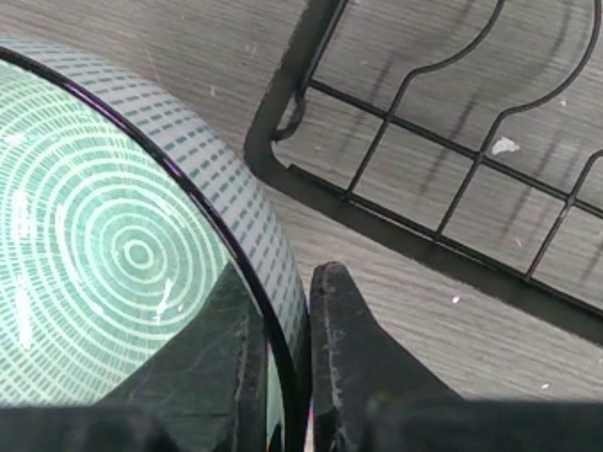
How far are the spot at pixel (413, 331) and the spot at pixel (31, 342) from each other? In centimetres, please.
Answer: ~17.7 centimetres
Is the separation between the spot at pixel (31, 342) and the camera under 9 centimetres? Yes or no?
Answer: No
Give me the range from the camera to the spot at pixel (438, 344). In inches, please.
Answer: ~12.2 inches
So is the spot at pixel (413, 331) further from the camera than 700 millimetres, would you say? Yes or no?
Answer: No
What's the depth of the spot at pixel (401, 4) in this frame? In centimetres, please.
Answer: ~28.8 centimetres
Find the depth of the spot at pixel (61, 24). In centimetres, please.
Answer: ~31.0 centimetres
